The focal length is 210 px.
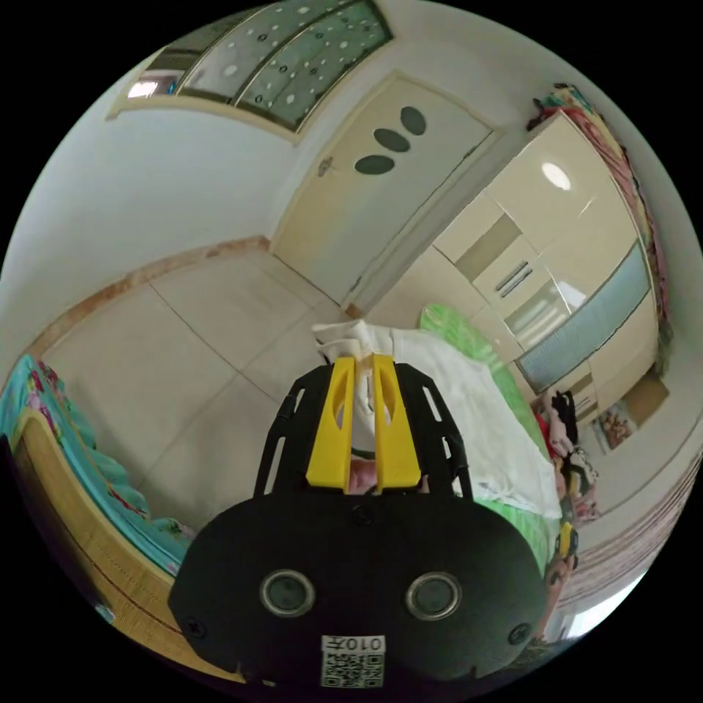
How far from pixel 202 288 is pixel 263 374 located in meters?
0.817

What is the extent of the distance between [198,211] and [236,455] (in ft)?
5.250

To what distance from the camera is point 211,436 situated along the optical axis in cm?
77.7

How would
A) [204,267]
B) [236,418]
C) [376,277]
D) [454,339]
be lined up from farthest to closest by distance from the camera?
[376,277] > [204,267] > [236,418] > [454,339]

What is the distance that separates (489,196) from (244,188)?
1.713 meters

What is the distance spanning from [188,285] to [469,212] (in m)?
1.841

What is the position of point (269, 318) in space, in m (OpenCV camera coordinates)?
(-0.614, -0.291, 1.434)

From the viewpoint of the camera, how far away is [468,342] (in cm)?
67.5

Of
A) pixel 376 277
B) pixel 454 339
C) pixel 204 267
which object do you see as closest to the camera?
pixel 454 339

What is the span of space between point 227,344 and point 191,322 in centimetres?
28.0

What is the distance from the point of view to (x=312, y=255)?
6.116 feet

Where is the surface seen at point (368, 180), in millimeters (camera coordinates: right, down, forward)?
(132, -1500, 1353)

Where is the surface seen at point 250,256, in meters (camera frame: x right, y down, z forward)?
(-1.000, -0.993, 1.730)

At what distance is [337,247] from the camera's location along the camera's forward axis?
176.1 cm

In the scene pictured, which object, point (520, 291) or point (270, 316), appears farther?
point (270, 316)

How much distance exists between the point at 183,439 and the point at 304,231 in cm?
192.4

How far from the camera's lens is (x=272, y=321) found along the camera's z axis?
4.705 ft

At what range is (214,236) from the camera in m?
1.291

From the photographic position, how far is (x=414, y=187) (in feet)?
4.253

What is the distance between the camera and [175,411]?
28.47 inches

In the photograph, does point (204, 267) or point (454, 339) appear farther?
point (204, 267)

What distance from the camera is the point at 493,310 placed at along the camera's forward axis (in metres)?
1.120
